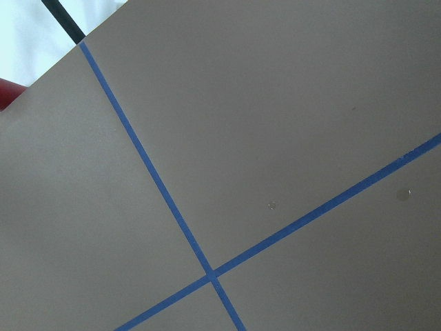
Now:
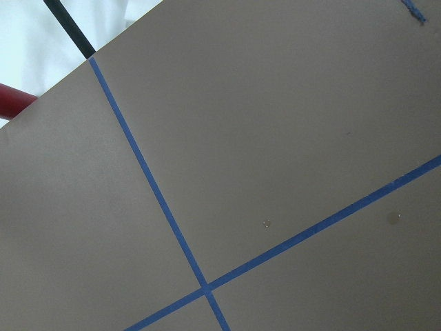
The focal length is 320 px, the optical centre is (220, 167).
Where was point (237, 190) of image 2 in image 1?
[240, 173]
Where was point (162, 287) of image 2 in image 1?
[166, 276]
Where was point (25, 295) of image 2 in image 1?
[26, 290]
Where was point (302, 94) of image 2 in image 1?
[304, 70]
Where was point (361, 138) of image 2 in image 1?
[367, 113]
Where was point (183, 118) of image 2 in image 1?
[181, 100]
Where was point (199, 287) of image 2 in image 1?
[204, 274]
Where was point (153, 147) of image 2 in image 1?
[150, 133]
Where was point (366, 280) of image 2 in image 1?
[377, 259]
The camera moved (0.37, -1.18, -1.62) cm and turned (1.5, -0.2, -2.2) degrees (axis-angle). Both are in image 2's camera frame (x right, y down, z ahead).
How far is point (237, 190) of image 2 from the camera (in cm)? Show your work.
Same point in image 1: (240, 173)
Lens distortion: small
Corrected for the turn = (240, 173) rotated by (-1.5, 0.2, 2.2) degrees = (241, 182)
Shift in y = 182 - 190 = -8 px, too small to triangulate
Depth by eye ≈ 42.9 cm
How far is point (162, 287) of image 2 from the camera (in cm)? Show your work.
Same point in image 1: (166, 276)
Lens distortion: small
Corrected for the turn = (166, 276) rotated by (-1.5, 0.2, 2.2) degrees = (162, 283)
Shift in y = 283 - 287 = -4 px, too small to triangulate
Depth by eye ≈ 44.6 cm
